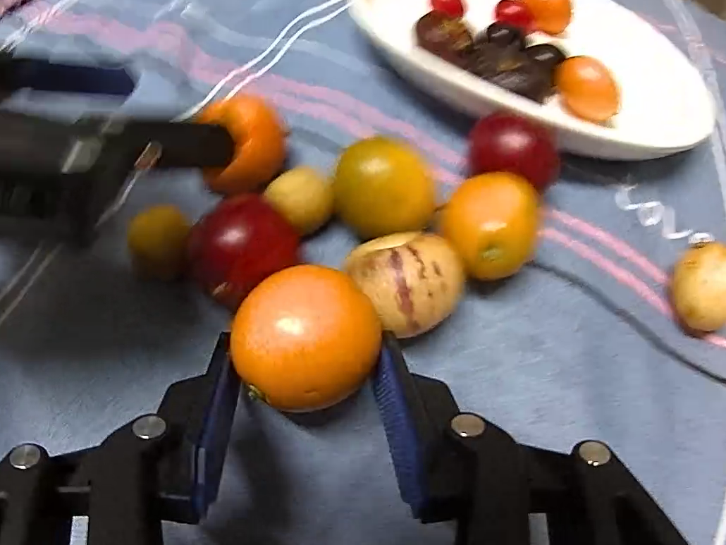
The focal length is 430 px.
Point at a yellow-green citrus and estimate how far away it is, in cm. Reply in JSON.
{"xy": [383, 187], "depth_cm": 14.7}
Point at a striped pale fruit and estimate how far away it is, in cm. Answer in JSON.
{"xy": [408, 283], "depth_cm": 12.0}
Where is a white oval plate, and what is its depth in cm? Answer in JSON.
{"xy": [662, 92], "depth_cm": 21.1}
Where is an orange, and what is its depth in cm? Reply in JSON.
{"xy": [306, 339], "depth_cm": 10.0}
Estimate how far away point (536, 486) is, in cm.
6.2
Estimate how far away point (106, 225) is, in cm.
18.0
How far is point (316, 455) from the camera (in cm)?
11.8
